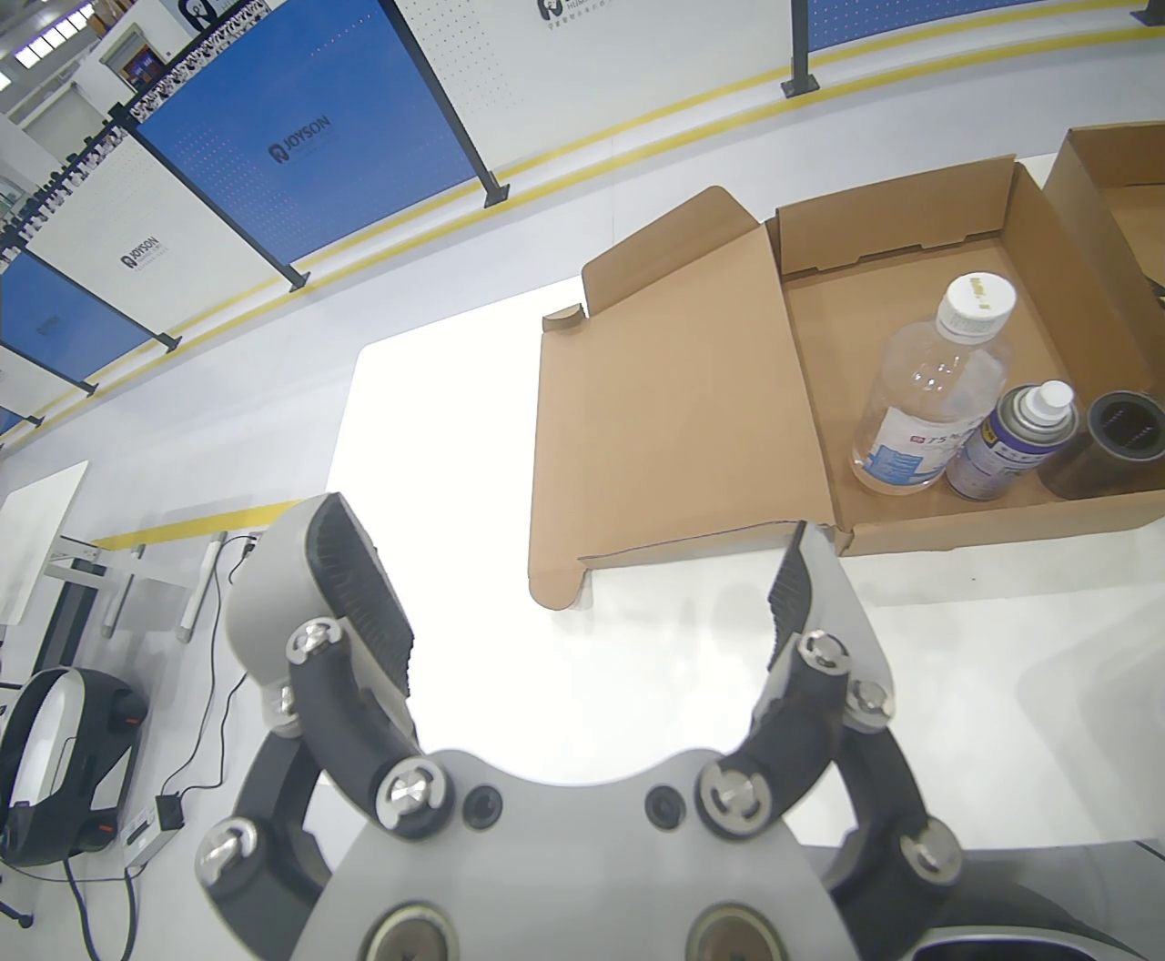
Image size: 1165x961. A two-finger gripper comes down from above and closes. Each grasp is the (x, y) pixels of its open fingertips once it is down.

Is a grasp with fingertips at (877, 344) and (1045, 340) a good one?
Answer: Yes

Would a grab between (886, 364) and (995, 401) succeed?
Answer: No

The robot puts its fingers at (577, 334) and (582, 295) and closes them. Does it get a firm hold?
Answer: Yes

